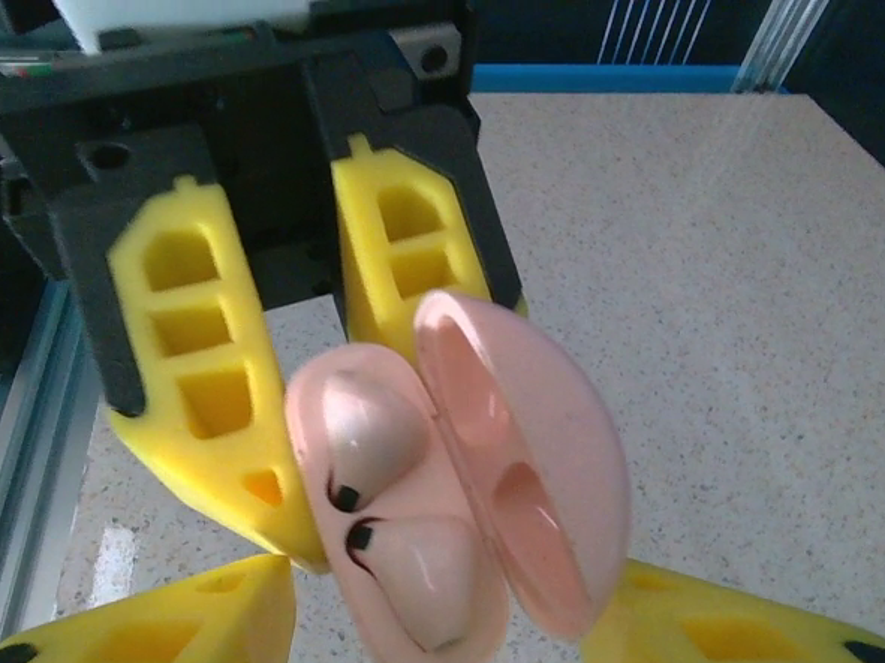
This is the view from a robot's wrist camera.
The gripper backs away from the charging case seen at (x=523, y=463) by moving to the left.
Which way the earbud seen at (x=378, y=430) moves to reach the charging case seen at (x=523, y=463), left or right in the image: right.
